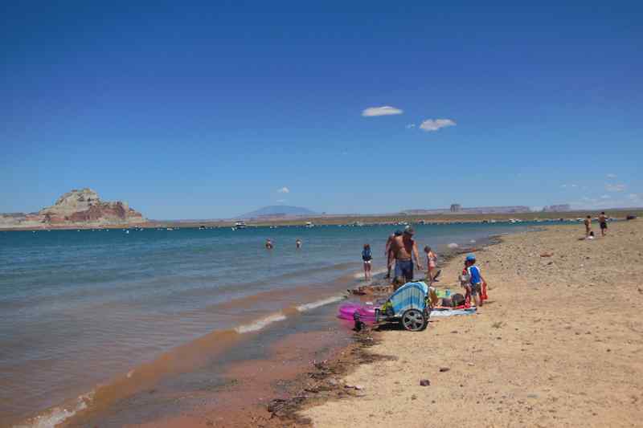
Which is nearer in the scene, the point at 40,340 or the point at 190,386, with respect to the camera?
the point at 190,386

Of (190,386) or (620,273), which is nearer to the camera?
(190,386)

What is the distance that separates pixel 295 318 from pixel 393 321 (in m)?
3.97

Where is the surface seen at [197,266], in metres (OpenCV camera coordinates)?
(-9.19, 3.87, 34.59)

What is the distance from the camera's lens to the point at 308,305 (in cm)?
1678

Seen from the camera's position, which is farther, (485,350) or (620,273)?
(620,273)

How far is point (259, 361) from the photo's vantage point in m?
9.86

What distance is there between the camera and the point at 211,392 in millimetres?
8078

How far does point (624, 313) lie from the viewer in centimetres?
1042

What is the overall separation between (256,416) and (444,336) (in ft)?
16.8

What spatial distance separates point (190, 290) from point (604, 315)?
1687 centimetres

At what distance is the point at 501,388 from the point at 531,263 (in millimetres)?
17715

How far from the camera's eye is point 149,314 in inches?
628

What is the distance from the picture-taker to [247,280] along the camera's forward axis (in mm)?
25156

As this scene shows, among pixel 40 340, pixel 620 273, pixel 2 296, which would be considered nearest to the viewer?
pixel 40 340

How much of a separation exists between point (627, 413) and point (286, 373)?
5.46 metres

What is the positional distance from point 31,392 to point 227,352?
388cm

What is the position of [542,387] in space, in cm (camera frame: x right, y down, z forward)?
(316, 248, 667)

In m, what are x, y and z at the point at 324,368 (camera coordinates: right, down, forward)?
(0.05, 2.94, 8.87)

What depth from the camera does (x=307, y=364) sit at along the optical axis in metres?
9.37

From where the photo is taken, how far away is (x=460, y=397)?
6.59m

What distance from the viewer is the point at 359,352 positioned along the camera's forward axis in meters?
9.79

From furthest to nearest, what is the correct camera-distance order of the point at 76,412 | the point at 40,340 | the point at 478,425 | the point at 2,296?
the point at 2,296, the point at 40,340, the point at 76,412, the point at 478,425
